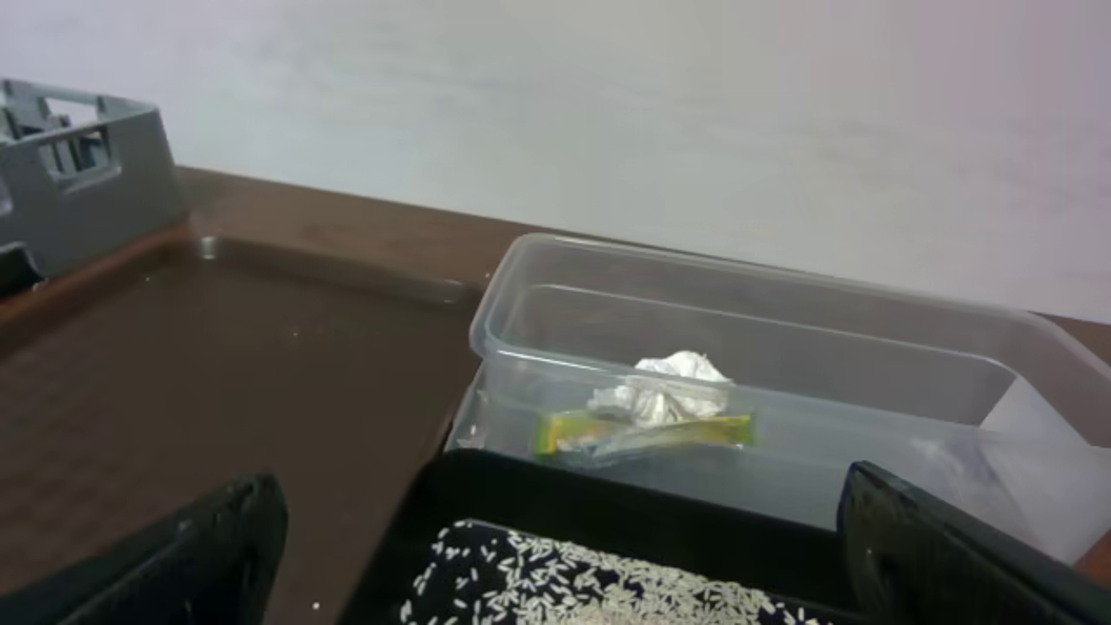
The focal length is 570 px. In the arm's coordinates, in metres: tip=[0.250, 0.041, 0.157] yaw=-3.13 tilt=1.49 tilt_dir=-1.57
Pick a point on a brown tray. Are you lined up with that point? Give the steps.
Brown tray: pixel (221, 358)
Spot straight below the gripper: below the image
Offset right in the image ≈ -0.205 m
Offset up in the image ≈ 0.241 m
Image right, in the arm's axes = (cos(yaw), sin(yaw)) = (cos(-3.13), sin(-3.13)) = (-1.000, -0.012)
Image up, in the arm's axes = (-sin(yaw), cos(yaw)) = (0.012, -1.000)
Move = offset right · image right + offset up · image up = -0.205 · (-1.000, -0.012) + 0.241 · (0.012, -1.000) = (0.208, -0.239) m
Goal = tip + move = (0.250, 0.041) + (0.208, -0.239) = (0.458, -0.198) m
Distance to move = √(0.208² + (-0.239)²) = 0.317 m
Lined up (within 0.02 m)? 0.317 ≥ 0.02, so no
